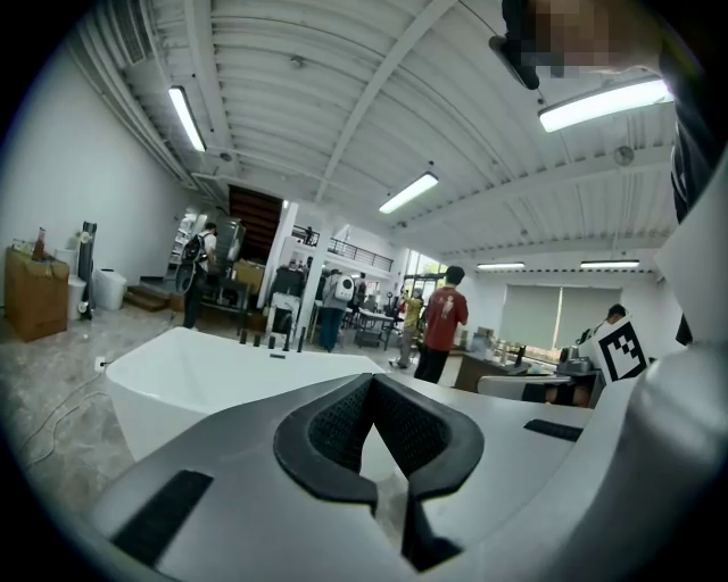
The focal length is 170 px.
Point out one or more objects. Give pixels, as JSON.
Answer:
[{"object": "tub", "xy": [192, 374]}]

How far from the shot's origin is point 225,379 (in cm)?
85.7

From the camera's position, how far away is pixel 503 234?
2.88m

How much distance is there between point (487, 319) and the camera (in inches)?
203.75

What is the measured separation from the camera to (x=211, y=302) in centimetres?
234.6

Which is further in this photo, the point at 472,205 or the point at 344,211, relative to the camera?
the point at 344,211

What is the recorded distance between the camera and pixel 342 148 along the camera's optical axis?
174.4 cm

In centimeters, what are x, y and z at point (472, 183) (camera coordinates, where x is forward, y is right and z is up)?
(194.3, 141.4, 144.4)

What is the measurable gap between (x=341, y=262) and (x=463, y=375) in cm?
560.6

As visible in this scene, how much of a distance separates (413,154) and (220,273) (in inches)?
149.38

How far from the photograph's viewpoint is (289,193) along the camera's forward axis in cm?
293.7

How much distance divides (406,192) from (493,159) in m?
1.16

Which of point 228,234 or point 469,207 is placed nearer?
point 469,207

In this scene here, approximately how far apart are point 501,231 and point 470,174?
1.66 meters

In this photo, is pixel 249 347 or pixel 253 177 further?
pixel 253 177

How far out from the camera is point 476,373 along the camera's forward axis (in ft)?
4.39

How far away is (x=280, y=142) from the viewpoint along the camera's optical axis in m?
1.85

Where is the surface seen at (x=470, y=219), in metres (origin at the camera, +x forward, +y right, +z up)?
(2.826, 1.880, 1.281)
